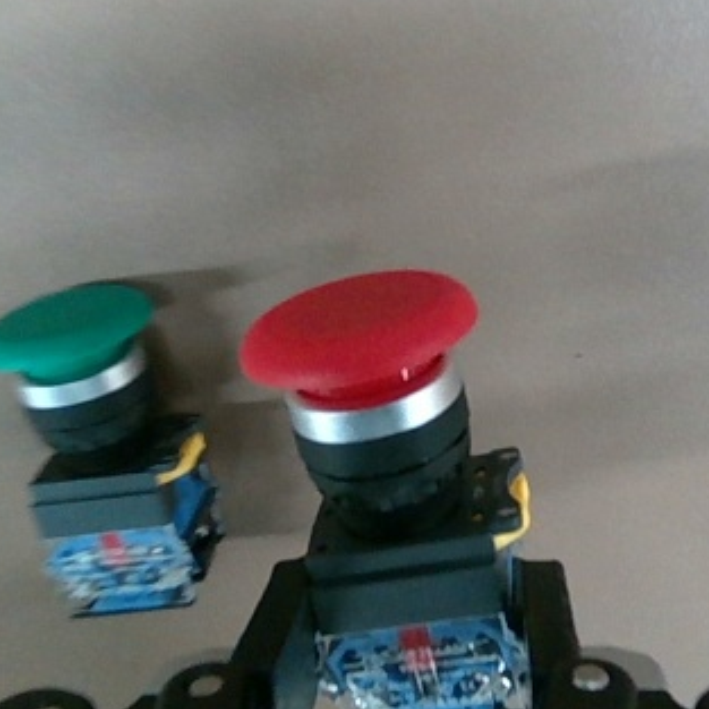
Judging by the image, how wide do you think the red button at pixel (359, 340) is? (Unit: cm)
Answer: 3.9 cm
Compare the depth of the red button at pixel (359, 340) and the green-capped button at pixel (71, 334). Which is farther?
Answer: The green-capped button
